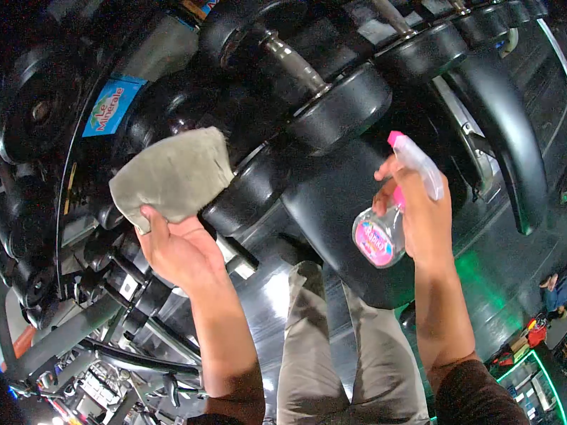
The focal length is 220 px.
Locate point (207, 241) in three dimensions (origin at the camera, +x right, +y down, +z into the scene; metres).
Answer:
(-0.098, 0.036, 0.268)

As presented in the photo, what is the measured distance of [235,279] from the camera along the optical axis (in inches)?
43.21

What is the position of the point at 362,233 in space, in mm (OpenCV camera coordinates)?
(113, 30, 296)

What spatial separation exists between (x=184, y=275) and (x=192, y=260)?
0.79 inches

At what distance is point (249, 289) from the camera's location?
1.145m

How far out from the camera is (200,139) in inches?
9.93

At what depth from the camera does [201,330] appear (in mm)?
243

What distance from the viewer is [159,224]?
0.231 metres

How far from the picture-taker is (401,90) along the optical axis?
60.7 cm

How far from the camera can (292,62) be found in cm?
27.8

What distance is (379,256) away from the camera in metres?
0.279

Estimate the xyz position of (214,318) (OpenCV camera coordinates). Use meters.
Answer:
(-0.090, 0.131, 0.241)

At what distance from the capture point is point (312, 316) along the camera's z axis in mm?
677
